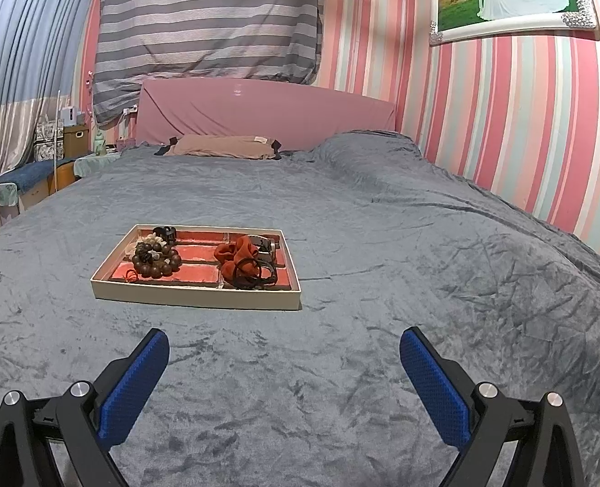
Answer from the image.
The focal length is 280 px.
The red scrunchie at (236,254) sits 0.45 m from the camera.
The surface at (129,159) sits 1.30 m from the camera.
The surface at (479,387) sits 0.06 m from the camera.
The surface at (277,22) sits 1.57 m from the camera.
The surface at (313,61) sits 1.79 m from the camera.
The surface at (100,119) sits 1.69 m from the camera.
